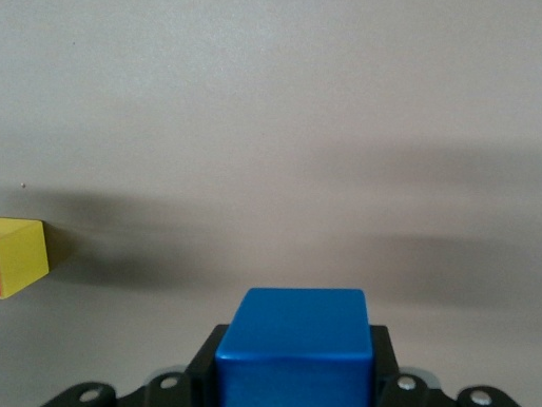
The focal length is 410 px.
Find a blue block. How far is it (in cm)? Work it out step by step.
Position in the image: (293, 355)
Endpoints: (217, 370), (371, 370)
Span in the image = 371 − 217 = 154 px
Real span ≈ 4.8 cm
Depth = focal length × real span / span in the image = 410 × 4.8 / 154 = 12.8 cm
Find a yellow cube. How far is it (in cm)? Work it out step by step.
Position in the image: (19, 264)
Endpoints: (19, 219), (19, 290)
Span in the image = 290 − 219 = 71 px
Real span ≈ 5.8 cm
Depth = focal length × real span / span in the image = 410 × 5.8 / 71 = 33.5 cm
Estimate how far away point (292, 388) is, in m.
0.129
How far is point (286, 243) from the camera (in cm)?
33.8
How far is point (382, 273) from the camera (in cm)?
34.0
